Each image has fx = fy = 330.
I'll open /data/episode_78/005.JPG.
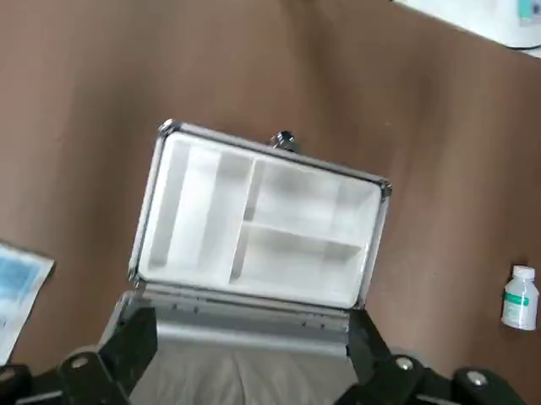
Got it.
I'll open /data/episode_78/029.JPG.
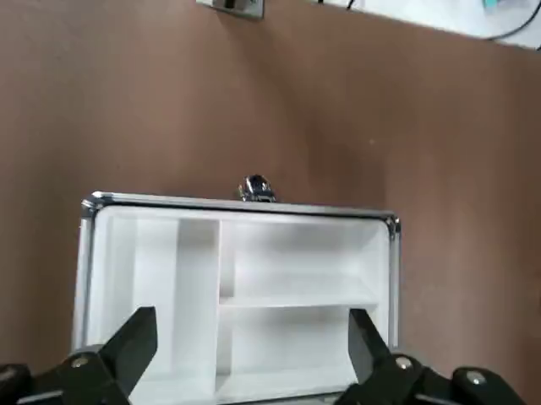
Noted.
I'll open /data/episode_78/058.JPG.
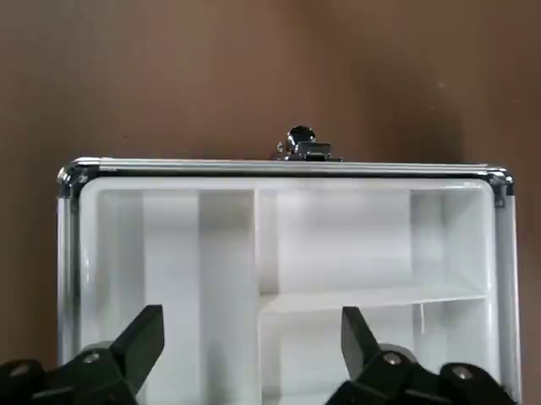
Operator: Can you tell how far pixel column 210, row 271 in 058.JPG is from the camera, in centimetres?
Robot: 20.2 centimetres.
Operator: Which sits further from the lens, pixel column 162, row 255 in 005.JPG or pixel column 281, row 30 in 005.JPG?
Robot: Pixel column 281, row 30 in 005.JPG.
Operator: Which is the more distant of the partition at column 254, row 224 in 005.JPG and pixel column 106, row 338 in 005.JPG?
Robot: The partition at column 254, row 224 in 005.JPG.
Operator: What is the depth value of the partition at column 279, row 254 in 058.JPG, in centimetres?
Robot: 20.9 centimetres.
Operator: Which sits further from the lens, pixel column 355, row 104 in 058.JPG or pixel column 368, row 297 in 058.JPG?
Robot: Pixel column 355, row 104 in 058.JPG.
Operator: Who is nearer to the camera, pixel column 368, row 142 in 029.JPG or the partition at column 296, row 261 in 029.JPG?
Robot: The partition at column 296, row 261 in 029.JPG.
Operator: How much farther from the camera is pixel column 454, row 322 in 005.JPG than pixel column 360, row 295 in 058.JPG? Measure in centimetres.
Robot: 33.0 centimetres.
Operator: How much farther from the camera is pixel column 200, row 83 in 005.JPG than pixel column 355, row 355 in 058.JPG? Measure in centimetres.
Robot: 30.2 centimetres.
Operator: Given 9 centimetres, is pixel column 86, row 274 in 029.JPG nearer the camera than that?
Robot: No.
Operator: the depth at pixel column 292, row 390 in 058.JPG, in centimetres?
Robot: 20.6 centimetres.
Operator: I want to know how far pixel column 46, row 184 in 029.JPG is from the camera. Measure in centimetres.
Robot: 31.5 centimetres.
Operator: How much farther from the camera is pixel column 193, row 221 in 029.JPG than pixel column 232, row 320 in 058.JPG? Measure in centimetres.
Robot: 6.4 centimetres.
